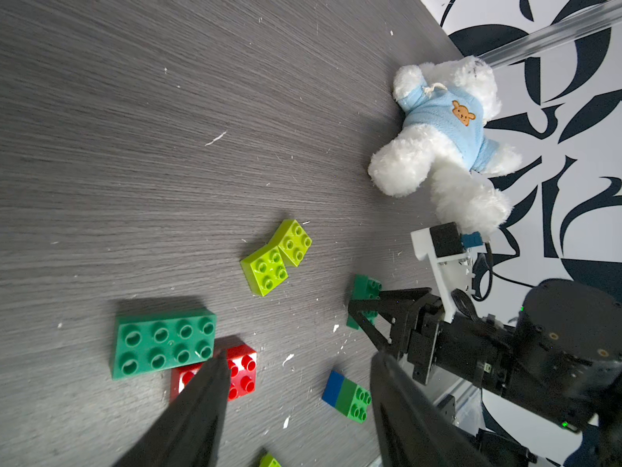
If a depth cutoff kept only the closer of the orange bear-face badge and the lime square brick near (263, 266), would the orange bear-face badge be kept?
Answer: no
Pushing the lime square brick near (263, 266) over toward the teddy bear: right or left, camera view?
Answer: right
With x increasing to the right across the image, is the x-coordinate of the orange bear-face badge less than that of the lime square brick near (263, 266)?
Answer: no
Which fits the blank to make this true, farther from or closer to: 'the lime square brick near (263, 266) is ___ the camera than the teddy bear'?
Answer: closer to
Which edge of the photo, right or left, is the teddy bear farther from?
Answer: left
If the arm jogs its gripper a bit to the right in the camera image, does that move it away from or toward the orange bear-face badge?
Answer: toward
